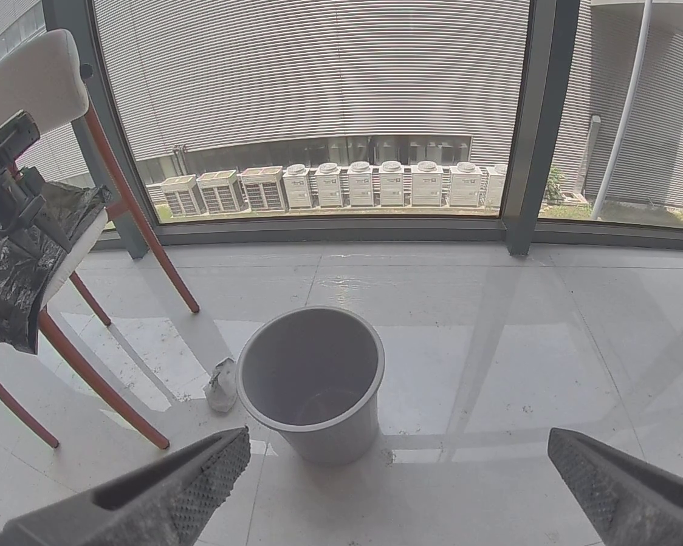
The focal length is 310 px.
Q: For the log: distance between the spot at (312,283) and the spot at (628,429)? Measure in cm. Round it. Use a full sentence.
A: In the real scene, the spot at (312,283) and the spot at (628,429) are separated by 91 cm, point to point.
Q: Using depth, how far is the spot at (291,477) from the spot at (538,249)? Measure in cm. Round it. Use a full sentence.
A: A straight line from the spot at (291,477) to the spot at (538,249) would be 100 cm long.
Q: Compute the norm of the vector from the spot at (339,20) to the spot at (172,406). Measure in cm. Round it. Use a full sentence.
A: distance from the spot at (339,20) to the spot at (172,406) is roughly 107 cm
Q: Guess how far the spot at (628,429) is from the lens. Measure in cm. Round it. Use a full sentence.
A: The depth of the spot at (628,429) is 45 cm.
